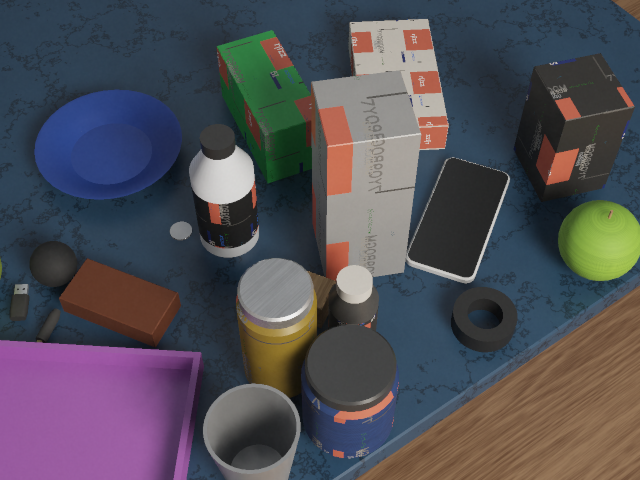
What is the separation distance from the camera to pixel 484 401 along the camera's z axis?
5.432 ft

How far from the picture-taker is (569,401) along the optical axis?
5.432 ft

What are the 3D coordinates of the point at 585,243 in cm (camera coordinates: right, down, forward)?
(23.7, 0.3, 85.5)

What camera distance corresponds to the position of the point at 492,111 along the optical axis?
1028 mm

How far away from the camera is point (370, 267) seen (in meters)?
0.888

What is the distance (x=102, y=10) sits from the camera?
3.686ft

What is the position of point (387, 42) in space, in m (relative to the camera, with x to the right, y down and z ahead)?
(0.073, -0.214, 1.037)

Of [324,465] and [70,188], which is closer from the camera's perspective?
[324,465]

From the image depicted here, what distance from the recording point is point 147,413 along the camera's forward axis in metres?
0.817

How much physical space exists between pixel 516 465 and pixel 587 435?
13.8 cm

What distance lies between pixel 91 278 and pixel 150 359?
0.101m

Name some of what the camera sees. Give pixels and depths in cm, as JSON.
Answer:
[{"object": "cup", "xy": [252, 433], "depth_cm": 78.6}, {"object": "box", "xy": [268, 104], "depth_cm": 93.4}]

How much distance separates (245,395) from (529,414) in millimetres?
1004

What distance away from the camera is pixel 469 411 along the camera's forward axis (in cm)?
164.5

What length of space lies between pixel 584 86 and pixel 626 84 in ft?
0.637

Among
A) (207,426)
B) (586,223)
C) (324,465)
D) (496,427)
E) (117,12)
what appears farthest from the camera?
(496,427)

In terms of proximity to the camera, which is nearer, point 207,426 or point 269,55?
point 207,426

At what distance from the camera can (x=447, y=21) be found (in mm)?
1112
